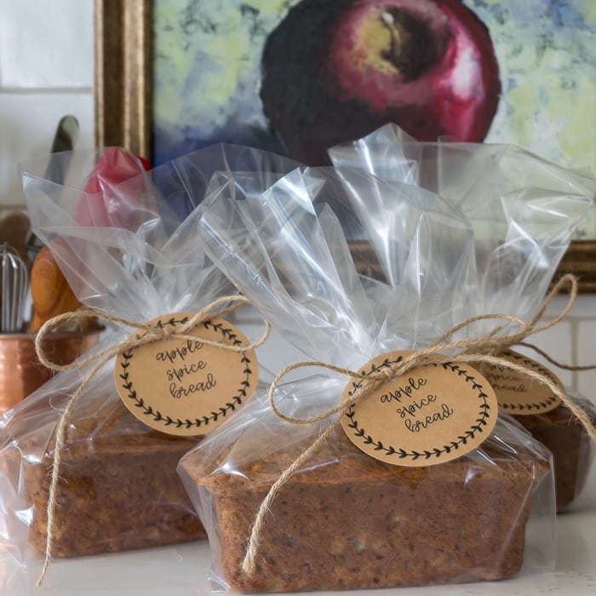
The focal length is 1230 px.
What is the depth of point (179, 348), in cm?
59.0
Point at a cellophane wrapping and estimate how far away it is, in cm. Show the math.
Position in the image: (349, 331)
Edges: (305, 168), (393, 583)
Size in the image = sqrt((393 - 305)**2 + (583 - 168)**2) = 424 px
Physical size ~ 18.8 cm
Depth = focal length * physical size / size in the image = 1230 * 18.8 / 424 = 54.5 cm
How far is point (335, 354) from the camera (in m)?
0.55
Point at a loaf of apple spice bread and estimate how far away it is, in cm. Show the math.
Position in the image: (365, 516)
Edges: (199, 513), (526, 516)
Size in the image = sqrt((526 - 199)**2 + (516 - 513)**2) = 327 px
Physical size ~ 13.8 cm
Depth = focal length * physical size / size in the image = 1230 * 13.8 / 327 = 51.9 cm
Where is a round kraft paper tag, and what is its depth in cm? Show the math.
Position in the image: (421, 412)
Edges: (341, 419), (496, 407)
Size in the image = sqrt((496 - 341)**2 + (419 - 407)**2) = 155 px
Physical size ~ 6.6 cm
Depth = focal length * physical size / size in the image = 1230 * 6.6 / 155 = 52.4 cm
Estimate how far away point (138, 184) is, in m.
0.61
